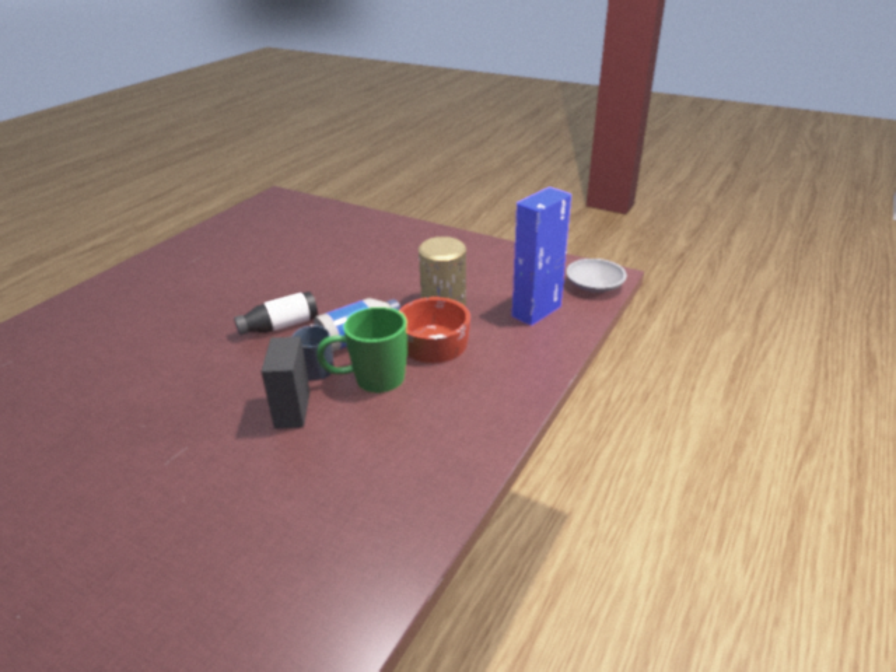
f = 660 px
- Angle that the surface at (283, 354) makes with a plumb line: 90 deg
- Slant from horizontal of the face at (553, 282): 90 deg
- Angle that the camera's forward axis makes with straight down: 55 deg
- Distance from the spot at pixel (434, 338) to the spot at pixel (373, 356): 4.2 inches
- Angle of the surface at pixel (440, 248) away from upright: 90 deg
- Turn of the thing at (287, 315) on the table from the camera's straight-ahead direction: 62 deg
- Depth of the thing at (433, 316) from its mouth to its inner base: 1.8 inches
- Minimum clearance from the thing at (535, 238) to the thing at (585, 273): 1.7 inches
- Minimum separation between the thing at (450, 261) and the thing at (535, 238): 3.1 inches
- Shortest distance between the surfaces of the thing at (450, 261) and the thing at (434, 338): 0.7 inches
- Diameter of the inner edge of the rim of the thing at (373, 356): 3.0 inches
